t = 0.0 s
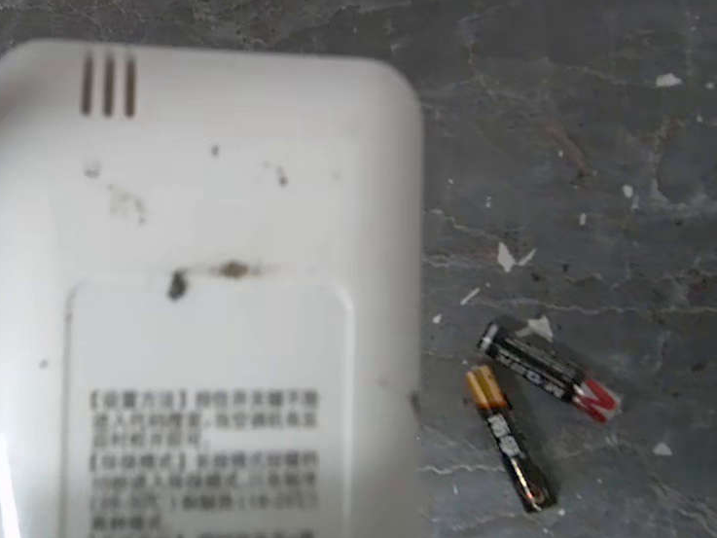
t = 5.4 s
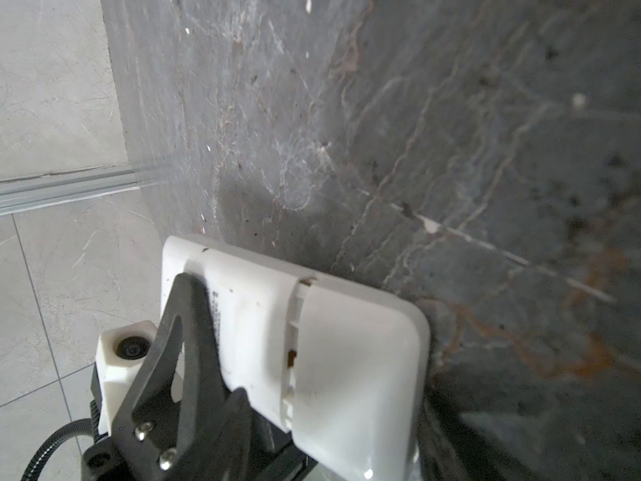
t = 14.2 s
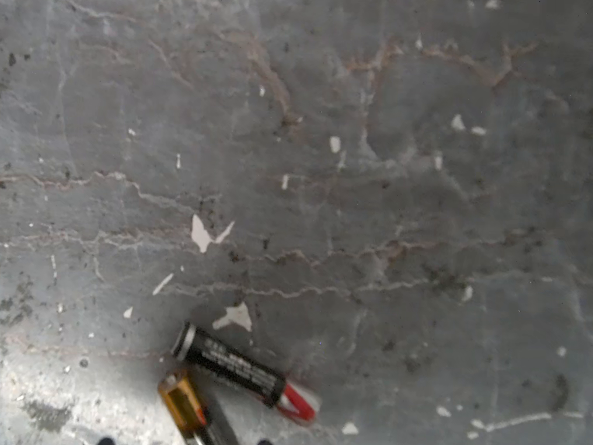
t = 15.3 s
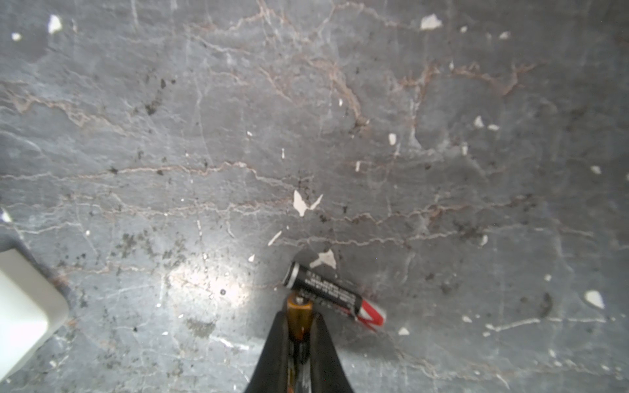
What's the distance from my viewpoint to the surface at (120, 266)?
9.7 cm
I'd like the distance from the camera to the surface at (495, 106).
8.1 cm
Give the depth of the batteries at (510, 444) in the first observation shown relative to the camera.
22.6 cm
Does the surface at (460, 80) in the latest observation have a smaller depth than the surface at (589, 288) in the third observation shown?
Yes
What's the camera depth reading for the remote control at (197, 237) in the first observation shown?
6.6 cm
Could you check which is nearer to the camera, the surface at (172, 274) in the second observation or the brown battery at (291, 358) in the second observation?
The brown battery at (291, 358) in the second observation
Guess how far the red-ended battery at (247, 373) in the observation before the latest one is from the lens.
10.8 cm
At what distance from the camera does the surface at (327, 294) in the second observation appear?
9.0 cm
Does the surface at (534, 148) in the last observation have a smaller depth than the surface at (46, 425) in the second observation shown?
Yes
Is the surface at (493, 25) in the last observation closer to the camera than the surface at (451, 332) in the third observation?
Yes
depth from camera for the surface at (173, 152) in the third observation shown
10.3 cm
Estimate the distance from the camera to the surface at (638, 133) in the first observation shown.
24.9 cm
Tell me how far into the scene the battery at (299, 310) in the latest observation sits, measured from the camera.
8.7 cm
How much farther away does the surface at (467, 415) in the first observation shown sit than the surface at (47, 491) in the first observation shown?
17.5 cm
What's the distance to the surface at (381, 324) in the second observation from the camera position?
7.9 cm
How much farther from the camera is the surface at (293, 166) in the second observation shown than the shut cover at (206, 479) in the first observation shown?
5.2 cm
